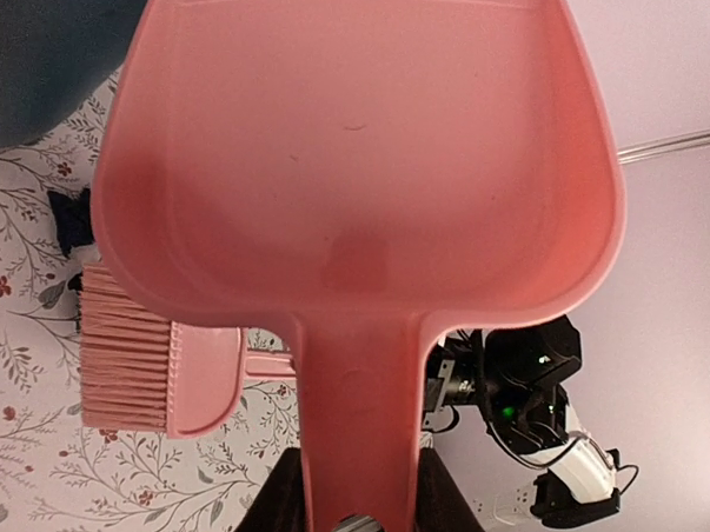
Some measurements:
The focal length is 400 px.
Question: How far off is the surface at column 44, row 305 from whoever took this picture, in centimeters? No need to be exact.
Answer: Depth: 28 centimeters.

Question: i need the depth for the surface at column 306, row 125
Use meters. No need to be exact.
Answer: Its depth is about 0.12 meters.

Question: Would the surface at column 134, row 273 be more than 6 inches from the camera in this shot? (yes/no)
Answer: no

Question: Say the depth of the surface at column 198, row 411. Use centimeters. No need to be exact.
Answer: It's roughly 25 centimeters from the lens.

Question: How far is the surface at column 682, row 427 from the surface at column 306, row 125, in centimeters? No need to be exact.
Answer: ~95 centimeters

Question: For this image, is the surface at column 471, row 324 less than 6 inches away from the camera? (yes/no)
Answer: yes

